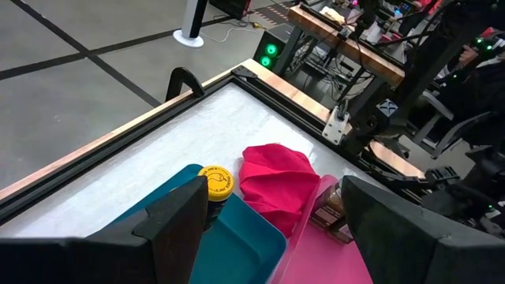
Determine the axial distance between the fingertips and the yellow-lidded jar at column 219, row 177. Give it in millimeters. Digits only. 203
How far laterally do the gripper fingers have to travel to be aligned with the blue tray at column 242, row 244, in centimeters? left: 2.9
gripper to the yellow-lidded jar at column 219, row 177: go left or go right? left
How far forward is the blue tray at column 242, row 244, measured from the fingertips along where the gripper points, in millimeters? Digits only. 228
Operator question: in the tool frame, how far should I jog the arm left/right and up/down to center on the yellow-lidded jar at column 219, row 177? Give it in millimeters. left: 56, down: 100
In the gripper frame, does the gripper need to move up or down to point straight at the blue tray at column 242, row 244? down
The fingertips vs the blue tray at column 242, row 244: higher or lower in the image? higher
